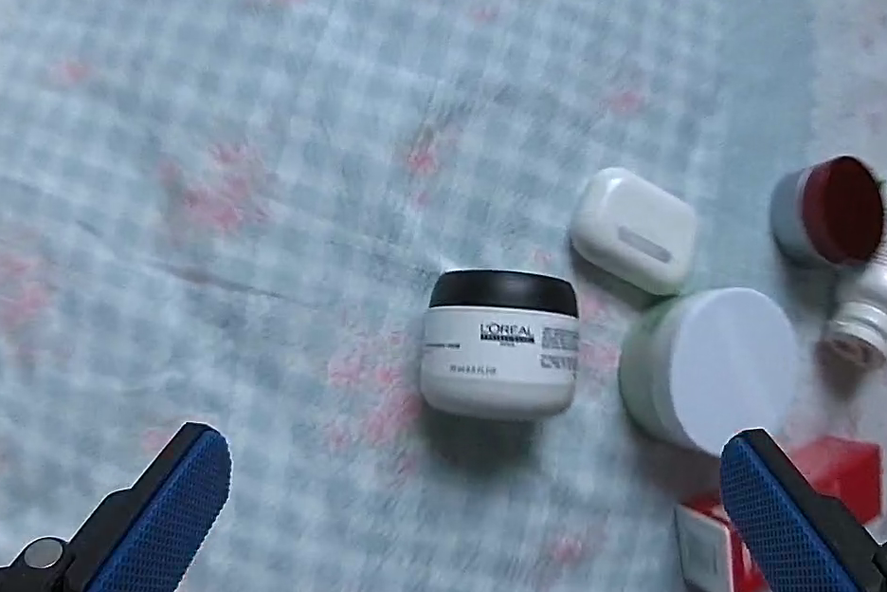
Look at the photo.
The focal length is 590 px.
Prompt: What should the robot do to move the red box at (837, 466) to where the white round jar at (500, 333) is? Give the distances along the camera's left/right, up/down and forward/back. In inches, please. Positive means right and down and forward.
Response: (-6.4, -2.9, -1.6)

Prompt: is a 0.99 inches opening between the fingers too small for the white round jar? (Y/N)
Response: Y

